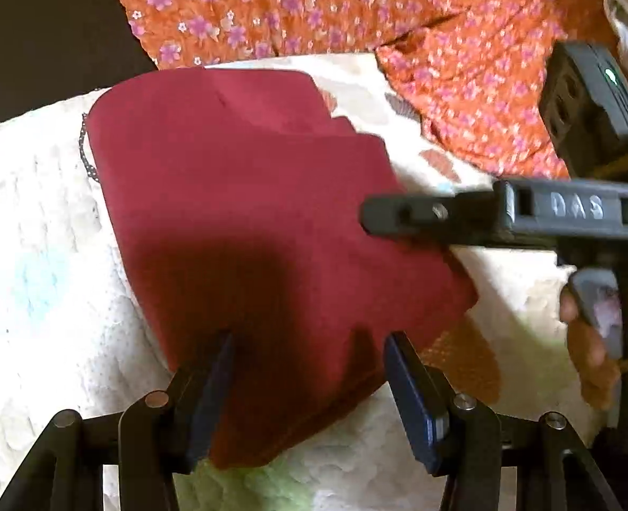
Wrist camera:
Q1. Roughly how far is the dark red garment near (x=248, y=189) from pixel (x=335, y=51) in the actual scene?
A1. 19.0 inches

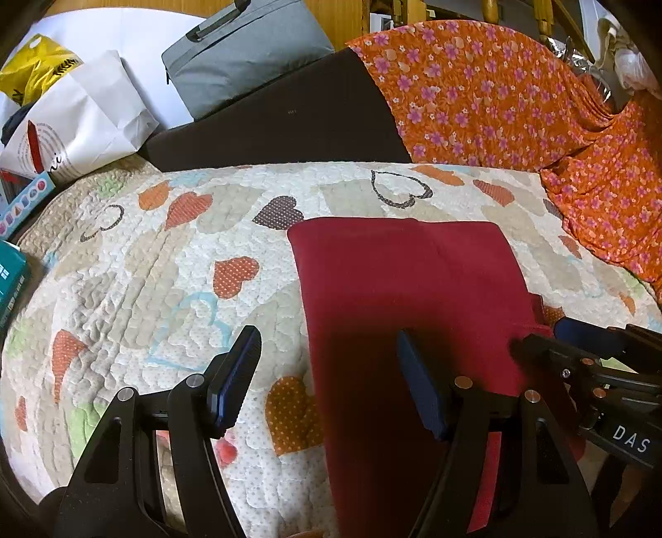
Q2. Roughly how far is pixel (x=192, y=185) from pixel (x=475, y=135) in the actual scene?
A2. 24.4 inches

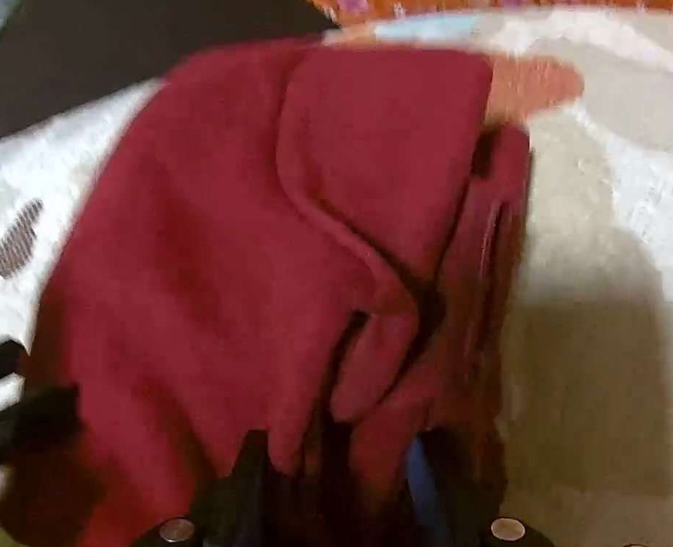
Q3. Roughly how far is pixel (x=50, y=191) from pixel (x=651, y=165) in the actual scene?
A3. 17.5 inches

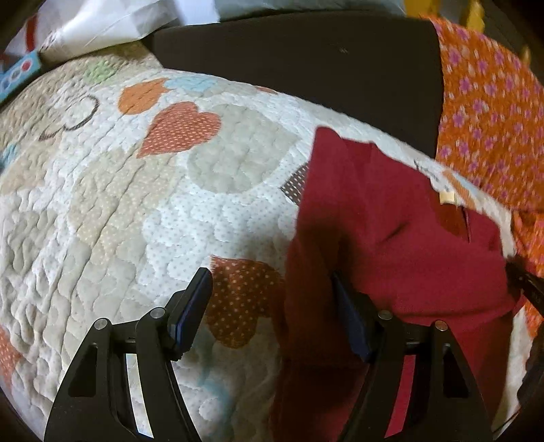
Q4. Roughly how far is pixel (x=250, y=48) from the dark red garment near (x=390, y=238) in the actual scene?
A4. 14.5 inches

